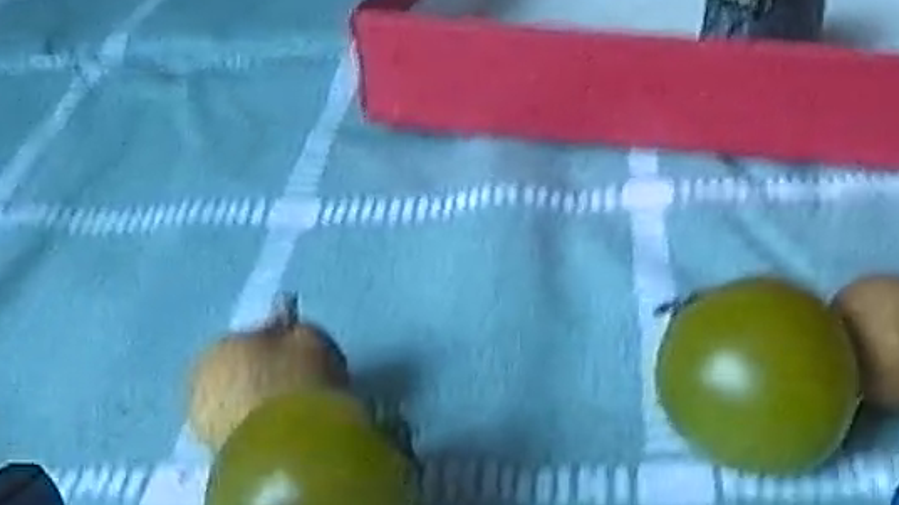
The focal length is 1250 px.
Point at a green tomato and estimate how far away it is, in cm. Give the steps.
Pixel: (752, 363)
Edges: (654, 375), (857, 375)
Size in pixels = 857 - 654 = 203 px
True size ≈ 3.5 cm
Distance from the camera = focal length × true size / size in pixels = 1250 × 3.5 / 203 = 21.6 cm
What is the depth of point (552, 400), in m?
0.238
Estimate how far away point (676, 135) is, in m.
0.319
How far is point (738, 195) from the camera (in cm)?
30.4
